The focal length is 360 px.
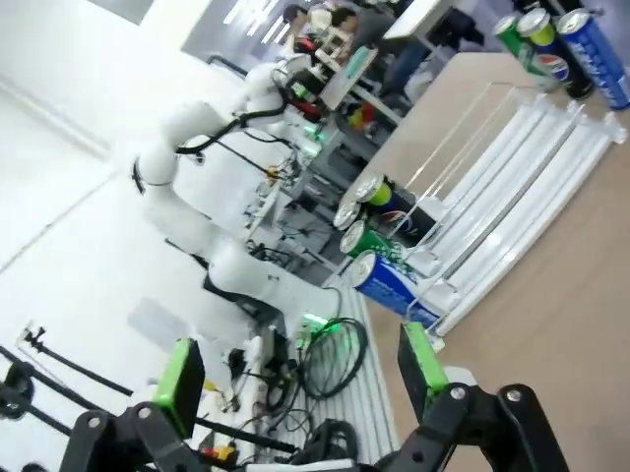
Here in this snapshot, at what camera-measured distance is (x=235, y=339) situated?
10.945 feet

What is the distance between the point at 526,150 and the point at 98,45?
4239mm

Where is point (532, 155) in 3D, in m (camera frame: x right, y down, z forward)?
(0.308, -0.128, 0.436)

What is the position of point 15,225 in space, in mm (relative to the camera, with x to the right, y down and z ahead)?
(-2442, -161, 2172)

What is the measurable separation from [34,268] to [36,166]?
129.8 cm

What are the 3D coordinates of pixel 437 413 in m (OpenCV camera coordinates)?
(0.033, 0.046, 0.086)

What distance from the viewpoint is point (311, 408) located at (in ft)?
2.864

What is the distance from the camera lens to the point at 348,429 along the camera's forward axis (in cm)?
69.8

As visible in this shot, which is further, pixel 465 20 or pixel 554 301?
pixel 465 20

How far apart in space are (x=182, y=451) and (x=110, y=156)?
431.3 cm

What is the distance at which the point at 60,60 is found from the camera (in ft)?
9.621

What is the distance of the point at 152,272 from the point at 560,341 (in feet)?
10.845

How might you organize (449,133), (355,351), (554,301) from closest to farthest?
(554,301)
(449,133)
(355,351)

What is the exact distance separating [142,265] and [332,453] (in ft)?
9.546

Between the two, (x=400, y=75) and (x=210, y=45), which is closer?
(x=400, y=75)

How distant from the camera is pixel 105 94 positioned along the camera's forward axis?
3256 millimetres

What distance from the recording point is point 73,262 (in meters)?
2.464

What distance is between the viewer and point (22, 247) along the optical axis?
211.8 centimetres

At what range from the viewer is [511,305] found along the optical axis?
1.197ft

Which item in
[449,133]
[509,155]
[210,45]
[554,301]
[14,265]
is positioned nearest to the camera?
[554,301]

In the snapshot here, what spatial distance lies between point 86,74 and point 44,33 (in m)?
0.858

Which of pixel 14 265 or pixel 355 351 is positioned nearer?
pixel 355 351

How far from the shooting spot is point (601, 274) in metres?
0.273
